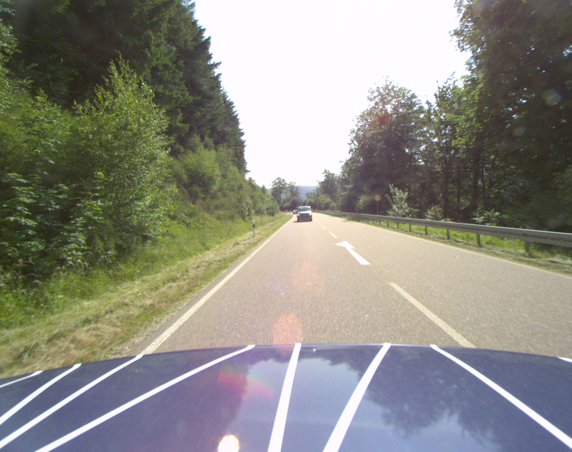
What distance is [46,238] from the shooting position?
687cm

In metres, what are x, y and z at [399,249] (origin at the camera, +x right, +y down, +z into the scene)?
(4.38, 0.87, 9.92)

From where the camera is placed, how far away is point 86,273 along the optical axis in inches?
258

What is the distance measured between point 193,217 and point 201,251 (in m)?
6.97

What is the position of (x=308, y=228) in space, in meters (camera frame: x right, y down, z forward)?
(1.94, 0.14, 22.17)

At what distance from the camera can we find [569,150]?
13676 millimetres

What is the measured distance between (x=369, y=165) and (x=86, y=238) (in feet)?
187

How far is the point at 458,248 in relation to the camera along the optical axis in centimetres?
929

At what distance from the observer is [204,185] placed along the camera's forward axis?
23206 mm

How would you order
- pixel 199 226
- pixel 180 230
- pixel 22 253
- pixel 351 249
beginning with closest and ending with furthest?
pixel 22 253, pixel 351 249, pixel 180 230, pixel 199 226

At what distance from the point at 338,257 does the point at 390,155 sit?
40788 millimetres

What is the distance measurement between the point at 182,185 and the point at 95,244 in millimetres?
14473

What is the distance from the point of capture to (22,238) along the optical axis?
595cm

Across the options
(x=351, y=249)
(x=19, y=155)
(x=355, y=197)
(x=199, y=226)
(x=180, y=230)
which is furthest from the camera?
(x=355, y=197)

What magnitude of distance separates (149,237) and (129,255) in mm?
1841

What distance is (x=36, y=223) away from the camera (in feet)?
19.4

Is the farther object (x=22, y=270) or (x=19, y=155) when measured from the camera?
(x=19, y=155)

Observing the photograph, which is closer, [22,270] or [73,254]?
[22,270]

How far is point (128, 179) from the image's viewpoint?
915cm

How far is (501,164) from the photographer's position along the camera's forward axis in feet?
117

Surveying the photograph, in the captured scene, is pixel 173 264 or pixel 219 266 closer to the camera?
pixel 219 266

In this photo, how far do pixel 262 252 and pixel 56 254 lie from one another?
6269 mm

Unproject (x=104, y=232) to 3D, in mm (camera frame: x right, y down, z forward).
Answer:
(-4827, 162, 7355)
